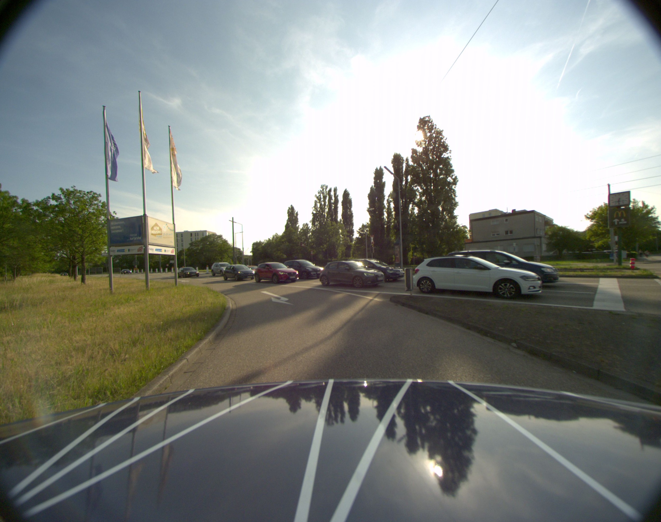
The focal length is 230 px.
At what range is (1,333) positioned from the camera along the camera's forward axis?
5520 mm

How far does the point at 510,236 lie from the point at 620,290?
59.2 metres

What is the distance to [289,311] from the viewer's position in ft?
25.8

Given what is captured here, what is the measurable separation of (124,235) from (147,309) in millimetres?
7768

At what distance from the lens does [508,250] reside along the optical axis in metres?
56.7

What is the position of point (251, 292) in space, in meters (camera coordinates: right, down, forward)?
(-4.62, 1.65, 13.28)

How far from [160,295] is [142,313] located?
5.48m

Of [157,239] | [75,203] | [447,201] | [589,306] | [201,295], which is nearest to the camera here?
[589,306]

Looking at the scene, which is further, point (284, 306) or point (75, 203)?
point (75, 203)

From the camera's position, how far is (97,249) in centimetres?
2073

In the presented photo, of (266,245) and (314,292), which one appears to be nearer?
(314,292)

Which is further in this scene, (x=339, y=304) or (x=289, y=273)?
(x=289, y=273)

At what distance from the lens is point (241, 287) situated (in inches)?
642

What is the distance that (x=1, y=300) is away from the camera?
12.3 meters

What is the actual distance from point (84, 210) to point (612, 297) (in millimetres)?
33946

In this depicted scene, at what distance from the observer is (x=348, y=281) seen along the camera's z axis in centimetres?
1219

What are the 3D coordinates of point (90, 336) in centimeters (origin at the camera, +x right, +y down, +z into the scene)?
(-543, 163, 522)

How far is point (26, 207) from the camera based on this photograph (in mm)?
19261

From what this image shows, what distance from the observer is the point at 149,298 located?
37.9 ft

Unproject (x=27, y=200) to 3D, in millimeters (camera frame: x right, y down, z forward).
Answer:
(-28051, -5796, 21424)

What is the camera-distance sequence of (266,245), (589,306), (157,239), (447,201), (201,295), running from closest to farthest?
(589,306) → (201,295) → (157,239) → (447,201) → (266,245)

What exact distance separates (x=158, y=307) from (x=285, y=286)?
791 cm

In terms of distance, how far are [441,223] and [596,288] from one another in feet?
120
